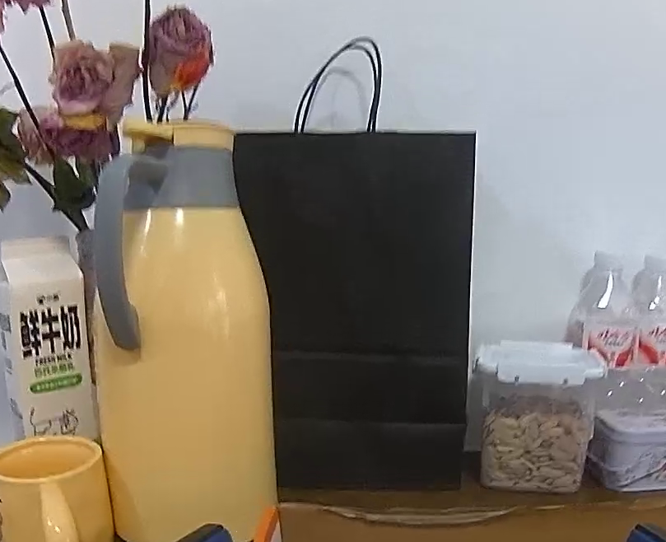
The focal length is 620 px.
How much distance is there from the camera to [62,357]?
1.679ft

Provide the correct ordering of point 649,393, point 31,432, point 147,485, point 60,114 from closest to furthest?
point 147,485
point 60,114
point 31,432
point 649,393

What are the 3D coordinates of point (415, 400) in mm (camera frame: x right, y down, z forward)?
(74, 117, 543)

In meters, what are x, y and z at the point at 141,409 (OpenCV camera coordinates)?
(-0.137, 0.092, 0.411)

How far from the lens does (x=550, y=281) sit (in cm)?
64.2

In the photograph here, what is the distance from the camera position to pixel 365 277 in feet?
1.794

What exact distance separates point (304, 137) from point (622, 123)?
0.355 meters

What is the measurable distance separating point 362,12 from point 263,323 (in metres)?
0.379

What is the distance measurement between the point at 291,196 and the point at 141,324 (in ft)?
0.673

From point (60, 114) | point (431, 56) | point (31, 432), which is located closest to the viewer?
point (60, 114)

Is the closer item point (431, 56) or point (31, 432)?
point (31, 432)

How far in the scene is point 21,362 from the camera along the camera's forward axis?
0.488m

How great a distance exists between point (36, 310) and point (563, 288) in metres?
0.532

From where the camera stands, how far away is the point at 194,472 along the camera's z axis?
0.416m

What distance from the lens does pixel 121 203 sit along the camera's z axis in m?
0.371

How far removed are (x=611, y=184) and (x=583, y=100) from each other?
0.101 m

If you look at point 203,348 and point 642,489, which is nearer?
point 203,348

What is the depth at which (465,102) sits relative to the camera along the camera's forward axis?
2.095 ft

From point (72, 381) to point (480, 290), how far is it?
42.3 cm

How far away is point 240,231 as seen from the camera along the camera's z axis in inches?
18.18

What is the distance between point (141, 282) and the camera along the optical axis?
0.408 metres

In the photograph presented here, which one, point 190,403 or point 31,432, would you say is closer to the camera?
point 190,403

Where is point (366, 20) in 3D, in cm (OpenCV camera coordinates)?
(2.8, -27.8, 64.1)
